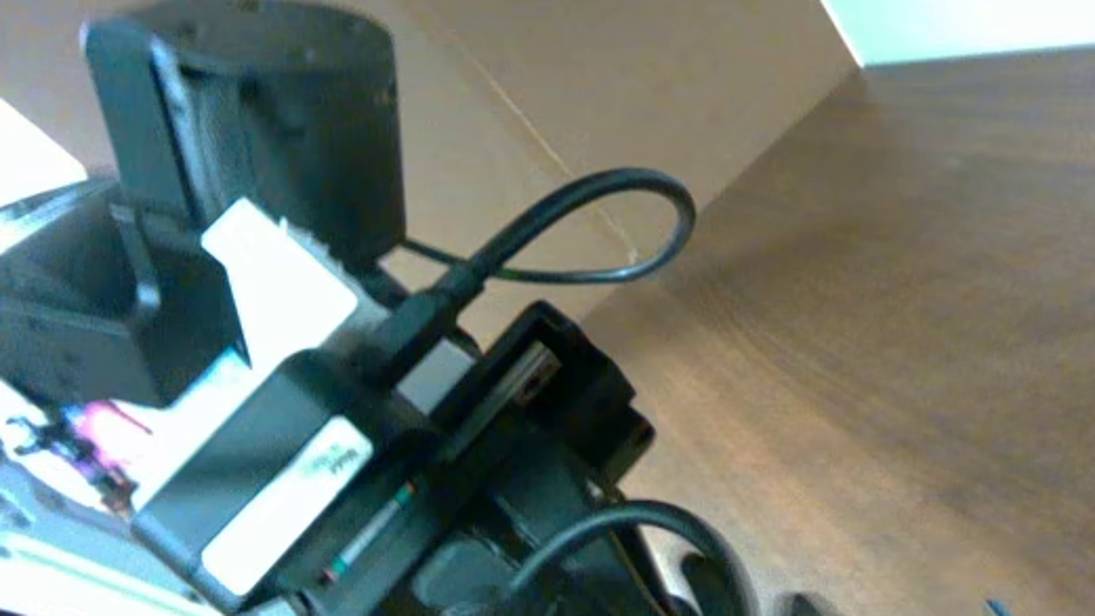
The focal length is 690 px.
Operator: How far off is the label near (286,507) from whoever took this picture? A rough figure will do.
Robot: about 11 cm
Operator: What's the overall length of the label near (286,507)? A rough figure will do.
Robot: about 3 cm
